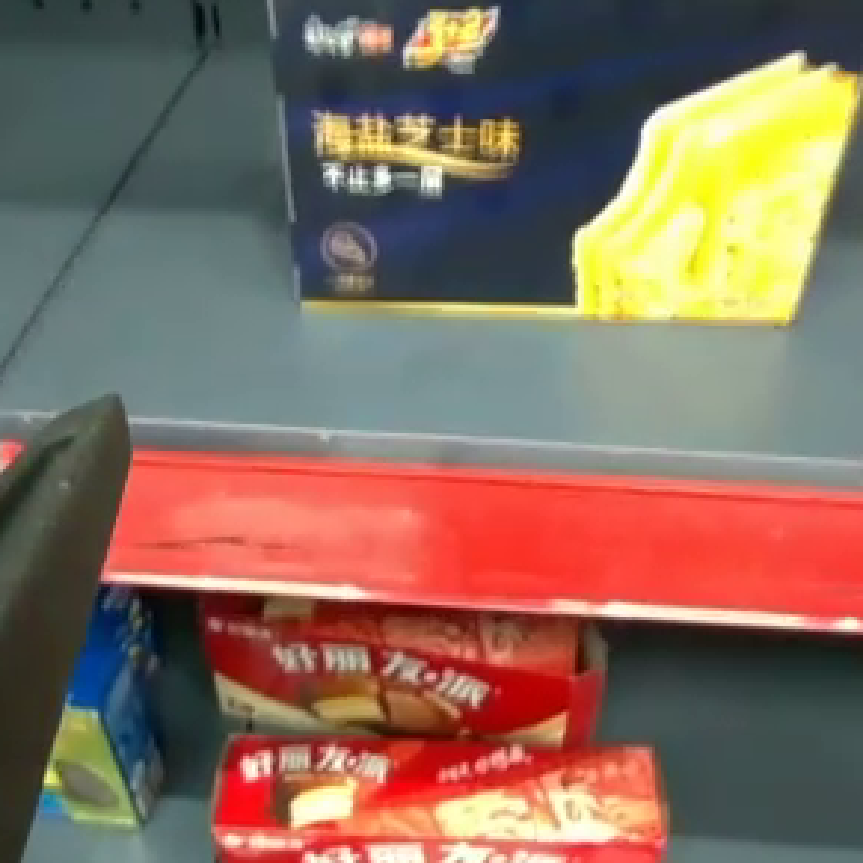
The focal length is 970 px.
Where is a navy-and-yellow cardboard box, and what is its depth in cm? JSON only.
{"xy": [570, 105], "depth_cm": 28.0}
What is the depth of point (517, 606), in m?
0.283
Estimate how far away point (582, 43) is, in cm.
26.8
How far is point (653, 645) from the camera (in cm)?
69.9
